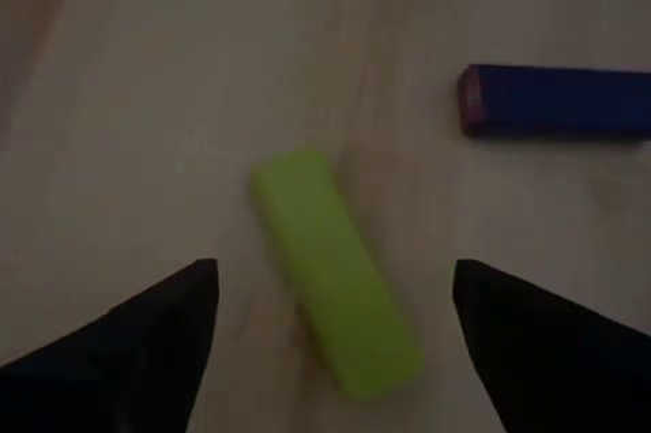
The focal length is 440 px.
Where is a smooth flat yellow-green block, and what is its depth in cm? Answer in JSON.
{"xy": [337, 271], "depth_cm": 13.1}
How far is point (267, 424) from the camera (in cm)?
13.3
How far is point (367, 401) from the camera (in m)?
0.138
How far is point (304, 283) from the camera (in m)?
0.132
